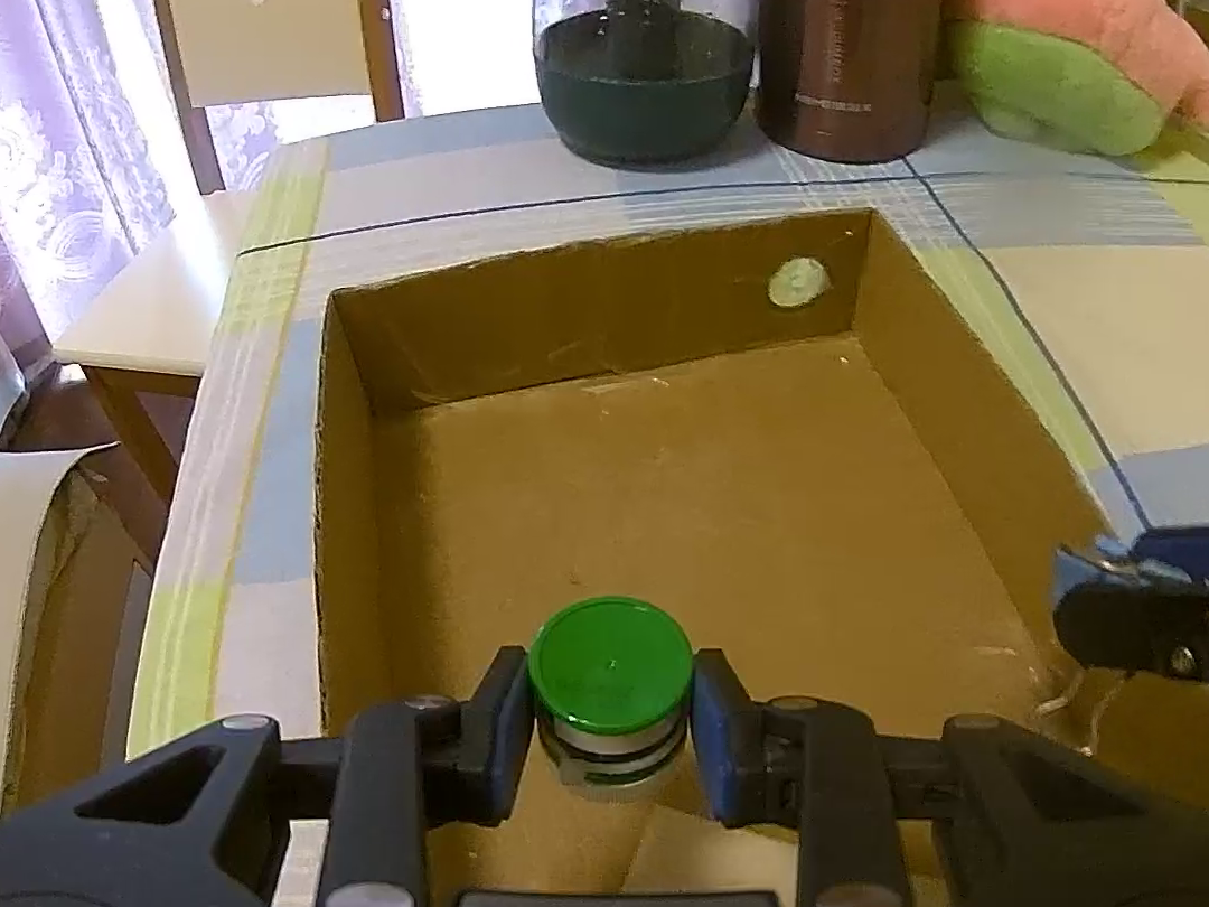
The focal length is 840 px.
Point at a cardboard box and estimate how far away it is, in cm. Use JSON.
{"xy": [827, 486], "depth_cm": 29.5}
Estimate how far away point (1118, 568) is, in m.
0.152
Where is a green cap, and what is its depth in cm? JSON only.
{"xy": [610, 663], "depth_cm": 14.2}
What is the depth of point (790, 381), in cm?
33.0
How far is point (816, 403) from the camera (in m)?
0.322
